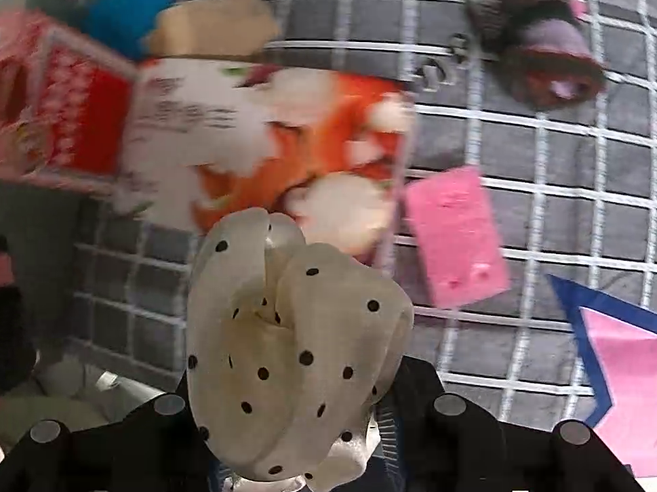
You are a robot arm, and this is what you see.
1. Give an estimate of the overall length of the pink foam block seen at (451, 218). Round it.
7cm
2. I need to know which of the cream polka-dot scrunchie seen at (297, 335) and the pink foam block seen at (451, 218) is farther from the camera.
the pink foam block
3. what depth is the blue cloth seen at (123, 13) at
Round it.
23cm
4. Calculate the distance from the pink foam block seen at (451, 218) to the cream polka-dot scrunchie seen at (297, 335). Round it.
15cm
